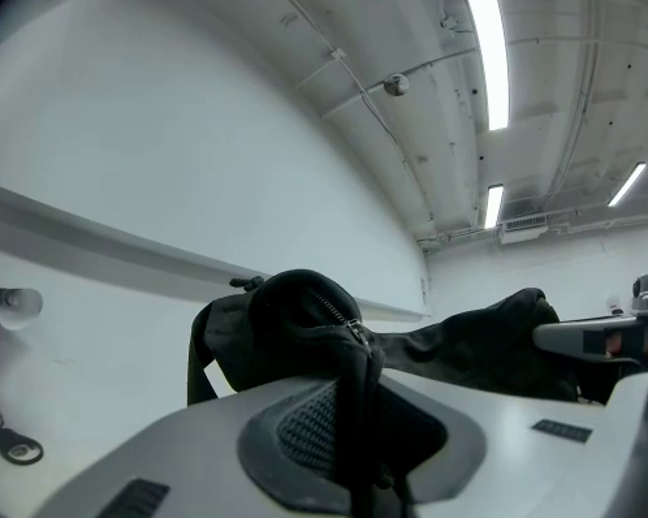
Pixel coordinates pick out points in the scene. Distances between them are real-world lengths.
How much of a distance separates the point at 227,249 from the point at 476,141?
286.2 cm

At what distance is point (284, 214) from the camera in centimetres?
104.0

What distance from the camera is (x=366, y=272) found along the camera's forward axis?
164.1cm

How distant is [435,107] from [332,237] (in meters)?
1.737

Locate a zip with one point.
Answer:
(357, 332)

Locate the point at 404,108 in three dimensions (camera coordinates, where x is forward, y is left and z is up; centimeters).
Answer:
(161.4, -74.8, 152.8)

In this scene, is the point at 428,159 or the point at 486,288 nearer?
the point at 428,159

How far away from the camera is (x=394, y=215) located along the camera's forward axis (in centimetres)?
271.1

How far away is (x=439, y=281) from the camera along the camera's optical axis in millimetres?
3744

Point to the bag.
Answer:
(311, 326)

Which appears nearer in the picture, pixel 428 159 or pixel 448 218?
pixel 428 159

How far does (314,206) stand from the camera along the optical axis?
1.261 meters

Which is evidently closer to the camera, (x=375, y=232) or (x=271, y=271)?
(x=271, y=271)

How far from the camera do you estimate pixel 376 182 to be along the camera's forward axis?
235.6 cm

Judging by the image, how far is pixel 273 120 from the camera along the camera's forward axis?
1102mm

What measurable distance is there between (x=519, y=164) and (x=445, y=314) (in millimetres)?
3041

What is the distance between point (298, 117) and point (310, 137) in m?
0.170

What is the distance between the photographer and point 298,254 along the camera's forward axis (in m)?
1.062

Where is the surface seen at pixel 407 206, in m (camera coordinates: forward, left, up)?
(2.735, -1.239, 0.811)
